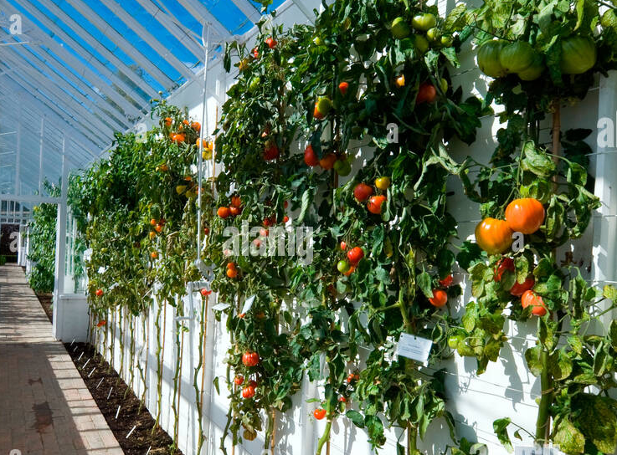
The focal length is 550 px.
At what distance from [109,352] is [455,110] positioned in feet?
21.1

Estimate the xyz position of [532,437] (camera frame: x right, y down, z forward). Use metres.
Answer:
(0.60, 0.57, 1.49)

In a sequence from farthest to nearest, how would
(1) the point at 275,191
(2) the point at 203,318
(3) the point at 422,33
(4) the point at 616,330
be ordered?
(2) the point at 203,318, (1) the point at 275,191, (3) the point at 422,33, (4) the point at 616,330

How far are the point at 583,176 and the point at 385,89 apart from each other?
2.52 ft

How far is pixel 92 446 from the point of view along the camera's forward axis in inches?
163

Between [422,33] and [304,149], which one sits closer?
[422,33]

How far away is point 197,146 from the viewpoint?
12.9 ft

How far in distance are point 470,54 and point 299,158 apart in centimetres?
95

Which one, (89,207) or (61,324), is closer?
(89,207)

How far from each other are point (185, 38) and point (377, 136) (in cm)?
252

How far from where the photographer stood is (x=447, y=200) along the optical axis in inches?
73.0

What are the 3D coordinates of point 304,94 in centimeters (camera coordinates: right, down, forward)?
(-3, -55, 241)

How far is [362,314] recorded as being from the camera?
2158 mm

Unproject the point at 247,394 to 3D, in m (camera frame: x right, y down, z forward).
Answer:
(-0.32, 0.86, 2.77)

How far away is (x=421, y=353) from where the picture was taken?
1743 mm

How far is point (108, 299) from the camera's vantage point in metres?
6.36

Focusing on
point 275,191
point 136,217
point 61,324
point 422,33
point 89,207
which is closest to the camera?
point 422,33

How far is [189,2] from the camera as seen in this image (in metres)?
3.56

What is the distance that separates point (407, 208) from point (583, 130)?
54 cm

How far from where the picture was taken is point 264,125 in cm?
279

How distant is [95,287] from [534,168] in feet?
20.6

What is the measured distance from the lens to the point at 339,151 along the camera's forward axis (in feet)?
7.39

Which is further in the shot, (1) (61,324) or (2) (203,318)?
(1) (61,324)
